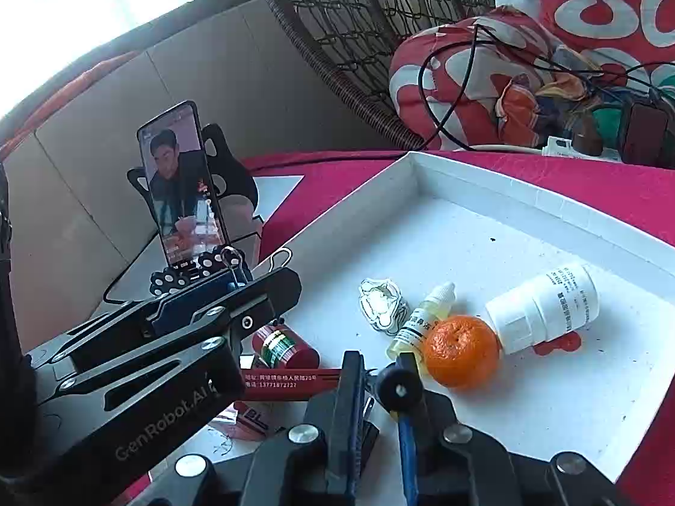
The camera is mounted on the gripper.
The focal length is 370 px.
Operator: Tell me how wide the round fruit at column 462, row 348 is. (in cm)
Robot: 4.1 centimeters.
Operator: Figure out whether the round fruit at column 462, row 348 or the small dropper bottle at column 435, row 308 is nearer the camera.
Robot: The round fruit.
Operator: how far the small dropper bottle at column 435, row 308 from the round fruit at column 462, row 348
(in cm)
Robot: 4.0 centimeters.
